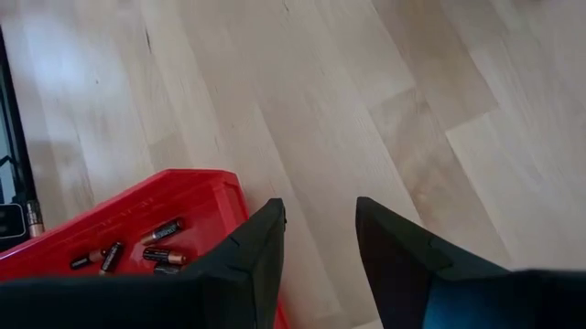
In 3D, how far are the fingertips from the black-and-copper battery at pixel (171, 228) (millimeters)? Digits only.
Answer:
245
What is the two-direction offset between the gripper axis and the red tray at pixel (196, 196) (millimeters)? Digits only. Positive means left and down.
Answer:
[+100, +70]
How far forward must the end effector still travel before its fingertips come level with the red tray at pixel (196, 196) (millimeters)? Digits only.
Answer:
154
